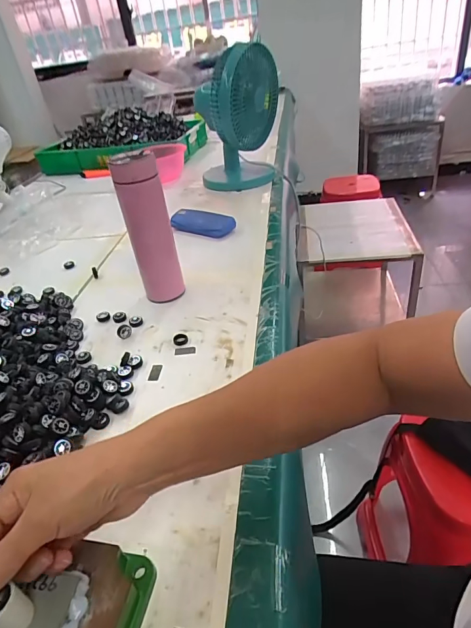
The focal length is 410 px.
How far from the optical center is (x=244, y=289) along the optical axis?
647 millimetres

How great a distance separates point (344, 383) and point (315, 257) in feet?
3.442

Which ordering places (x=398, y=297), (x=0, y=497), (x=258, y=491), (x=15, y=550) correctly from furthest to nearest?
(x=398, y=297)
(x=258, y=491)
(x=0, y=497)
(x=15, y=550)

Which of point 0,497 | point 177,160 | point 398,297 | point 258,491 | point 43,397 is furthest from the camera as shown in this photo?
point 398,297

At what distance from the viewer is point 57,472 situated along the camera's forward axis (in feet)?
0.884

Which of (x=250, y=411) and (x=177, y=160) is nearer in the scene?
(x=250, y=411)

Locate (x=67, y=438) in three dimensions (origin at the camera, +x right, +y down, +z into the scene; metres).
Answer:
(-0.169, 0.125, 0.407)

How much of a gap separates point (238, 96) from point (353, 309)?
100.2 cm

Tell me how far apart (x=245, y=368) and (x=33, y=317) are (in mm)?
321

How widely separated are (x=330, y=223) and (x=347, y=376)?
4.061ft

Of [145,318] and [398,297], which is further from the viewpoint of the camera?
[398,297]

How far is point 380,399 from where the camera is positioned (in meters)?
0.332

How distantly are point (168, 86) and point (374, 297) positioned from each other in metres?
1.824

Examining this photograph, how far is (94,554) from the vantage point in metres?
0.307

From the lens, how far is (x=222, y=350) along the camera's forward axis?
532 millimetres

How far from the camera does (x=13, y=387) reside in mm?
454

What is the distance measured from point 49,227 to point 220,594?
843 millimetres

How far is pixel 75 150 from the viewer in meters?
1.359

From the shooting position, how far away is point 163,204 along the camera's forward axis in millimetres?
574

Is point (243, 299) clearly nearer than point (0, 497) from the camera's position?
No

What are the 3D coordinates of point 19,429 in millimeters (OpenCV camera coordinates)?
(-216, 115, 404)

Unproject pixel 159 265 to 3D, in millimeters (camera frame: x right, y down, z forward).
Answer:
(-120, -78, 644)

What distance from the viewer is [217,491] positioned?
370mm
